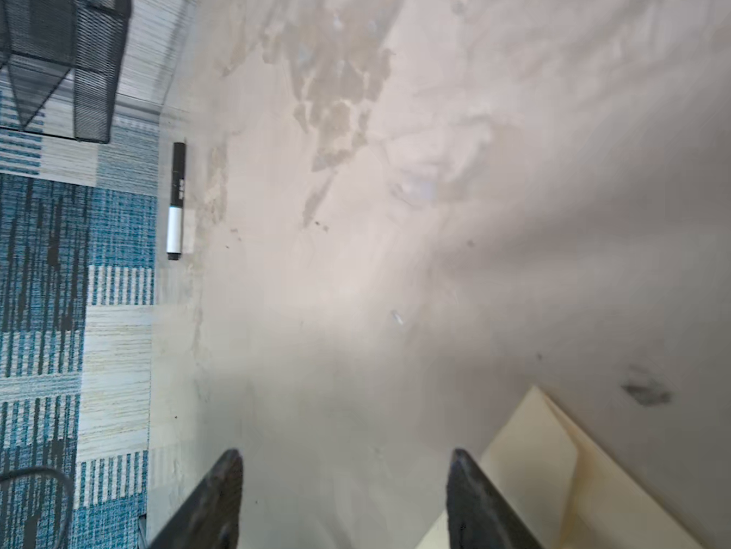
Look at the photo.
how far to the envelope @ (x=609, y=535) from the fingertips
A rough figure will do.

Around 6 centimetres to the envelope @ (x=609, y=535).

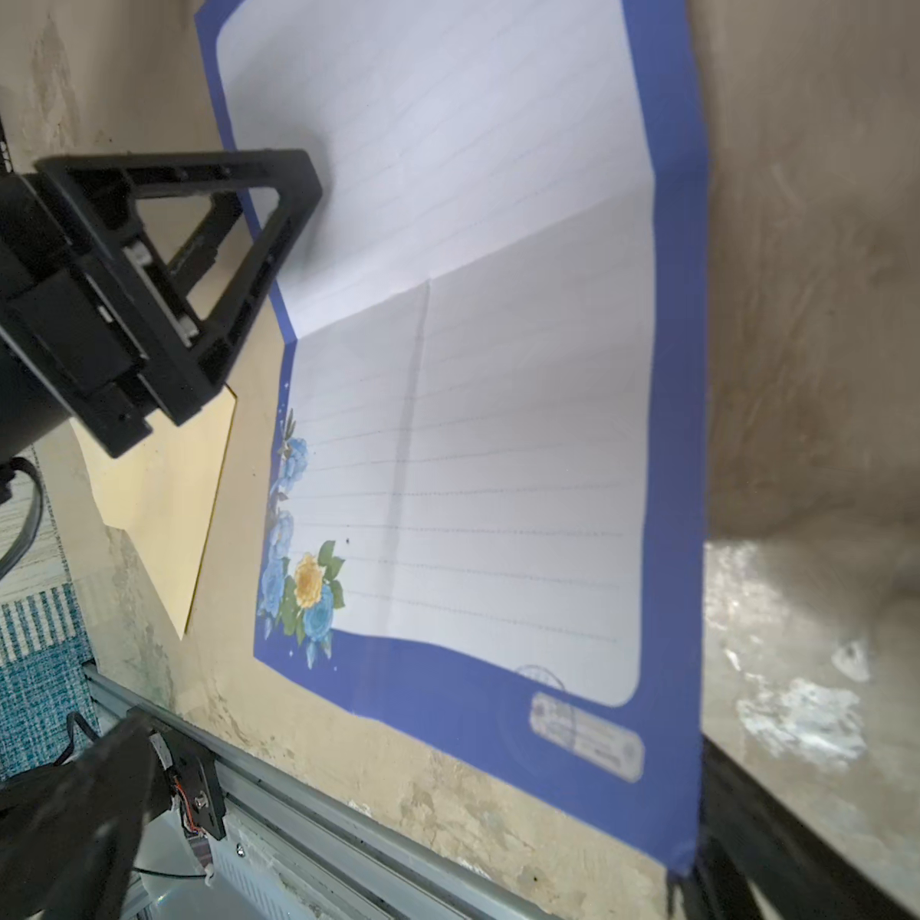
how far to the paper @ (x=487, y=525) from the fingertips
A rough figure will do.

Around 8 centimetres to the paper @ (x=487, y=525).

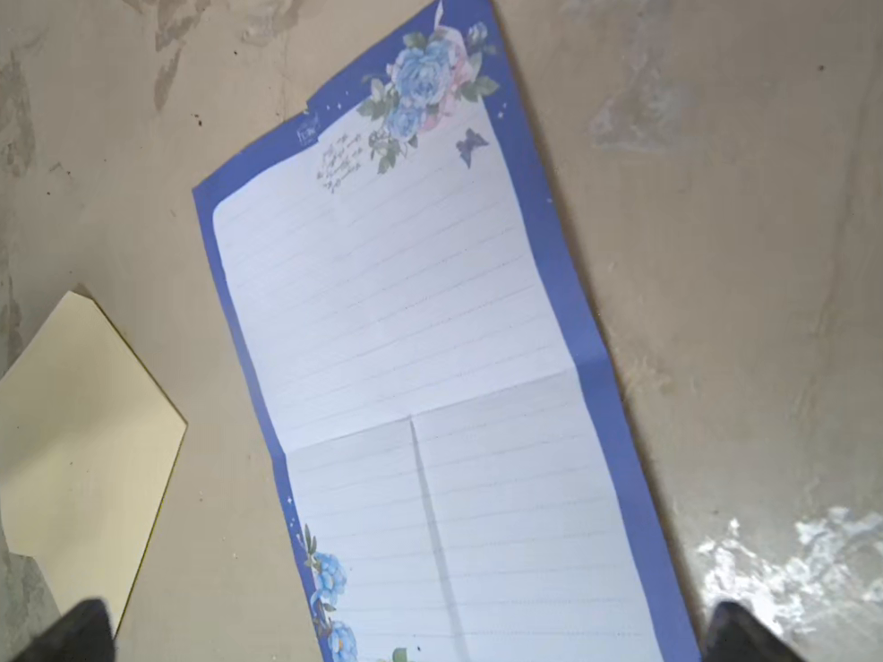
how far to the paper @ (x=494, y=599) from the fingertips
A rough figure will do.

Around 14 centimetres to the paper @ (x=494, y=599).

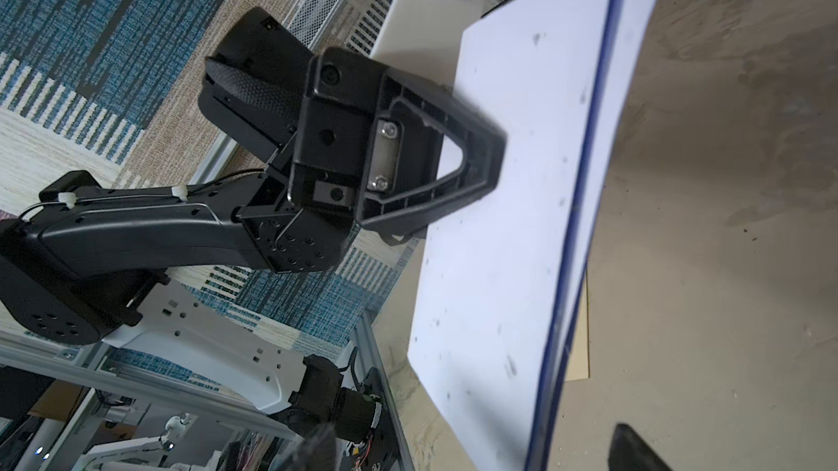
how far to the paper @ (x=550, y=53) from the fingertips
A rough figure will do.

Around 10 centimetres to the paper @ (x=550, y=53).

